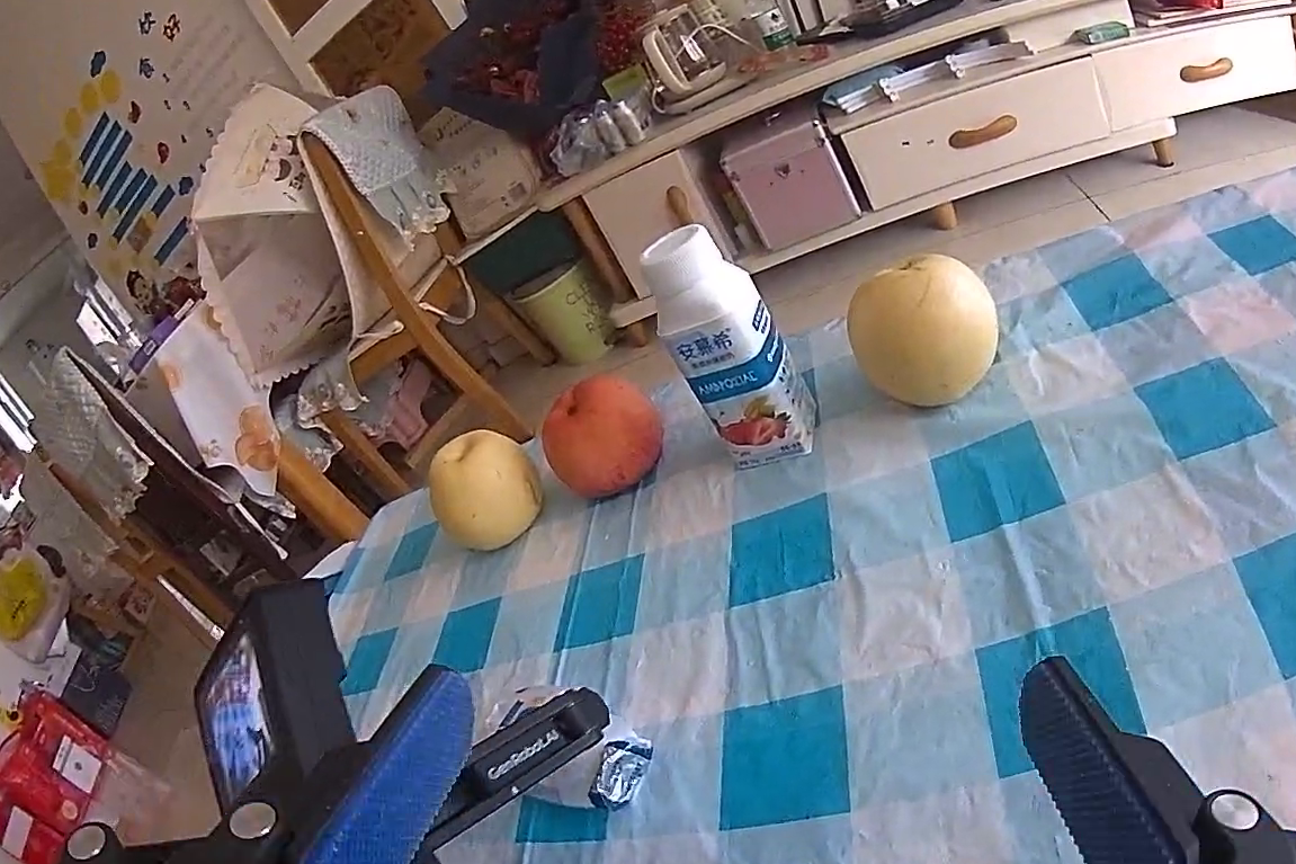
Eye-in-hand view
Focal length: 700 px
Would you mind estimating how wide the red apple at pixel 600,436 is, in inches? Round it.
3 in

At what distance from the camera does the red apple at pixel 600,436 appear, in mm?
418 mm

